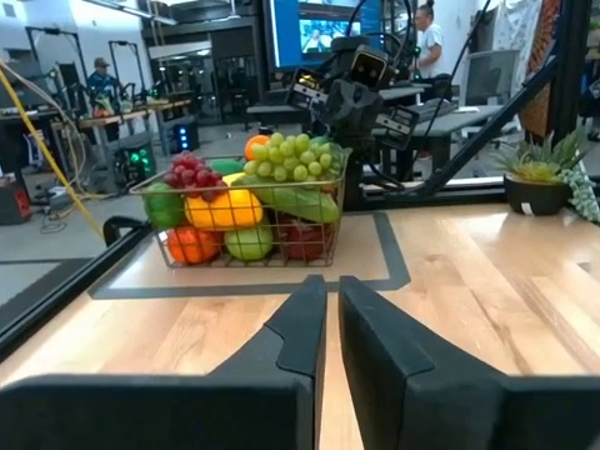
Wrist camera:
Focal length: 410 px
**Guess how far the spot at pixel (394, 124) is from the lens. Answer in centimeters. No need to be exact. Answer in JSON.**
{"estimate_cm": 57}

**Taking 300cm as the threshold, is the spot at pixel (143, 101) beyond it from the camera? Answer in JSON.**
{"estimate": true}

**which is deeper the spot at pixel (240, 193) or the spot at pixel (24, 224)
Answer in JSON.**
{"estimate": "spot at pixel (24, 224)"}

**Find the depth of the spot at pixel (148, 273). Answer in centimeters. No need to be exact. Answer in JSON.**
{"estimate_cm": 57}

